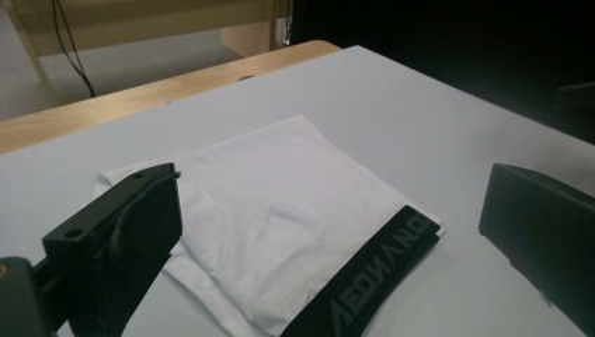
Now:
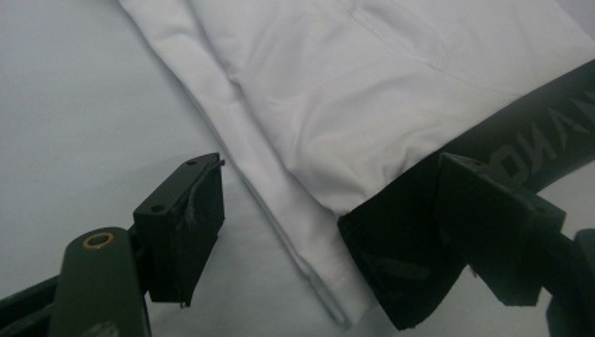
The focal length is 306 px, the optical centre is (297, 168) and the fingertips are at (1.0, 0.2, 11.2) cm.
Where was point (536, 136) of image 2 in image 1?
[376, 263]
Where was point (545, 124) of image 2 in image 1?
[380, 254]
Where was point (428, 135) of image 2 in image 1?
[319, 278]
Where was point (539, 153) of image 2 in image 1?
[380, 272]
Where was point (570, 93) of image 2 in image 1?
[391, 232]
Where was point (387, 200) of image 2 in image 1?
[300, 324]
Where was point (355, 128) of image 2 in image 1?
[281, 286]
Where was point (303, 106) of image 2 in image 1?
[251, 281]
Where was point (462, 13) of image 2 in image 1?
[329, 200]
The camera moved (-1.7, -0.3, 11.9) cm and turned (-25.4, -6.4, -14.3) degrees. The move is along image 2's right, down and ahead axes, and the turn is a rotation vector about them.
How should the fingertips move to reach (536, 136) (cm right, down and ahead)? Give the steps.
Same point in image 1: (376, 263)
Lens distortion: small
Without the rotation = (376, 263) rotated by (25.4, 6.4, 14.3) degrees = (400, 147)
Parallax in x = 400 - 536 = -136 px
Pixels from centre = 400 - 297 = 103 px
Depth = (focal length * move right - pixels from centre * move ahead) / parallax = (306 * (-1.7) - 103 * 11.9) / (-136) = (-520.2 - 1225.7) / (-136) = -1745.9 / (-136) = 12.8 cm
Right of the camera = (x - centre x) * depth / focal length = (536 - 297) * 12.8 / 306 = 10.0 cm
Down from the camera = (y - centre y) * depth / focal length = (136 - 168) * 12.8 / 306 = -1.3 cm
Offset = (right, down, depth) - fingertips = (10.0, -1.3, 12.8) - (1.0, 0.2, 11.2) = (9.0, -1.5, 1.6) cm
Would closing now pinch that exact spot? no
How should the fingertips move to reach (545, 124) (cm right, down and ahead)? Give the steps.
Same point in image 1: (380, 254)
Lens distortion: small
Without the rotation = (380, 254) rotated by (25.4, 6.4, 14.3) degrees = (407, 140)
Parallax in x = 407 - 545 = -138 px
Pixels from centre = 407 - 297 = 110 px
Depth = (focal length * move right - pixels from centre * move ahead) / parallax = (306 * (-1.7) - 110 * 11.9) / (-138) = (-520.2 - 1309) / (-138) = -1829.2 / (-138) = 13.3 cm
Right of the camera = (x - centre x) * depth / focal length = (545 - 297) * 13.3 / 306 = 10.8 cm
Down from the camera = (y - centre y) * depth / focal length = (124 - 168) * 13.3 / 306 = -1.9 cm
Offset = (right, down, depth) - fingertips = (10.8, -1.9, 13.3) - (1.0, 0.2, 11.2) = (9.8, -2.1, 2.1) cm
Would closing now pinch that exact spot? no
